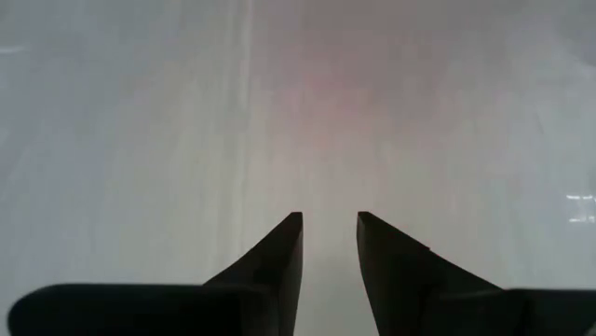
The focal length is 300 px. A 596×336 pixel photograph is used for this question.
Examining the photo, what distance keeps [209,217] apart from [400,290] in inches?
6.34

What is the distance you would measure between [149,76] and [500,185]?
277 millimetres

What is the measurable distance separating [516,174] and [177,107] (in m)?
0.250

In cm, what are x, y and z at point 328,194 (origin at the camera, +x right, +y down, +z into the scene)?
(1.9, 1.6, 20.6)

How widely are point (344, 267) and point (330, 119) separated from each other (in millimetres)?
104

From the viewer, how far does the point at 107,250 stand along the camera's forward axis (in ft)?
0.664

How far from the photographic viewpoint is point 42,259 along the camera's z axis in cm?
20.3

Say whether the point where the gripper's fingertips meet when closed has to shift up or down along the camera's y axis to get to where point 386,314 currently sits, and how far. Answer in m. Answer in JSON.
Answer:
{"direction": "down", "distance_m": 0.018}

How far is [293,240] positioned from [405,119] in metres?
0.170

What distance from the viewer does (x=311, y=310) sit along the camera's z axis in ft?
0.601

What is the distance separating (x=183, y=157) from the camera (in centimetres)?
22.1

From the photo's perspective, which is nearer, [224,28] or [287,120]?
[287,120]

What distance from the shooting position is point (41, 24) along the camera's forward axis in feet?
0.893

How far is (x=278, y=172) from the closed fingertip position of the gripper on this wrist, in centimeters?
10.8

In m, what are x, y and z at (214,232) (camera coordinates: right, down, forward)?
(-0.058, 0.041, 0.202)

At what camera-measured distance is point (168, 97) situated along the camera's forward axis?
0.784 feet

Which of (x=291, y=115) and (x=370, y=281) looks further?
(x=291, y=115)

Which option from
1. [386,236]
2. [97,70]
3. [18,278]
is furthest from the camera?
[97,70]

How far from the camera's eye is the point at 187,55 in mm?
251

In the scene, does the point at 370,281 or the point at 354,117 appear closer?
the point at 370,281

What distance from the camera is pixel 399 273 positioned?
0.069 meters

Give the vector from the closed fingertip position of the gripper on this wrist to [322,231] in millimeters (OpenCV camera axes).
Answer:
(4, 21, 88)

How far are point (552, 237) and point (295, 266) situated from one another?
0.639 feet

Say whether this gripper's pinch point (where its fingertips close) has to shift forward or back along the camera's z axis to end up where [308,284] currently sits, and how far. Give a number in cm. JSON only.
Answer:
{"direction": "forward", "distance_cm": 7.9}

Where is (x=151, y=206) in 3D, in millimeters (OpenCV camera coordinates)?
(-105, 25, 210)

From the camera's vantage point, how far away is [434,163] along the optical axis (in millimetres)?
208

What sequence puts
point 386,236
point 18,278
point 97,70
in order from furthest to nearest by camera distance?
point 97,70 > point 18,278 > point 386,236
